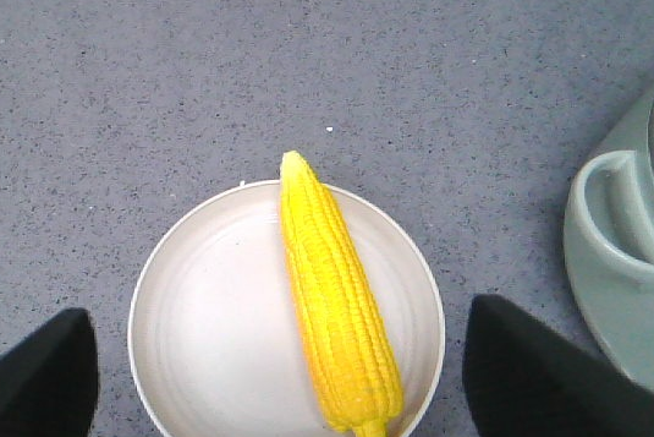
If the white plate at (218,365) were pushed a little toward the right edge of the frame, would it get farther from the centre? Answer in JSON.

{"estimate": "no"}

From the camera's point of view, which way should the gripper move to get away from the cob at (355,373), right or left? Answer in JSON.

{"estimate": "left"}

